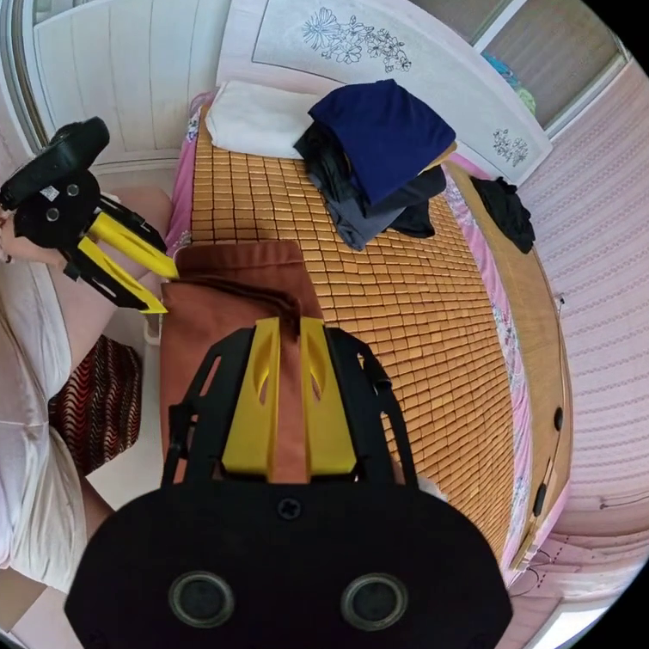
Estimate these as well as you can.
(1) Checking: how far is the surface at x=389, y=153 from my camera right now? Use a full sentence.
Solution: From where the picture was taken, the surface at x=389, y=153 is about 41.7 cm away.
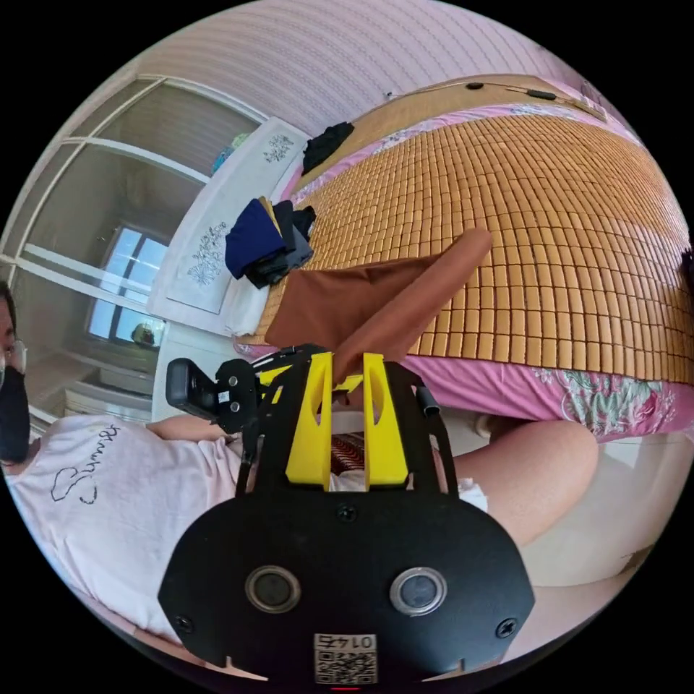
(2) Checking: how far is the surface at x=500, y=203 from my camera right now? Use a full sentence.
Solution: From where the picture was taken, the surface at x=500, y=203 is about 27.2 cm away.
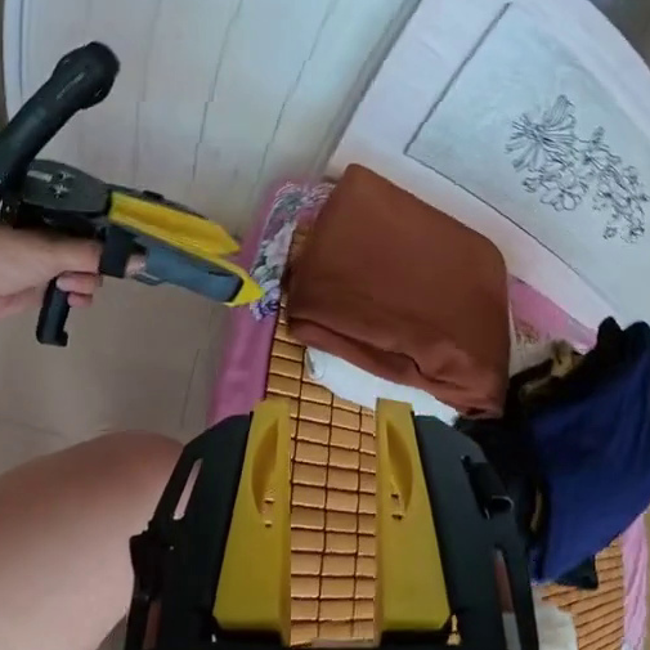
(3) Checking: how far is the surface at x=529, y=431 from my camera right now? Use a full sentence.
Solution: From where the picture was taken, the surface at x=529, y=431 is about 37.6 cm away.
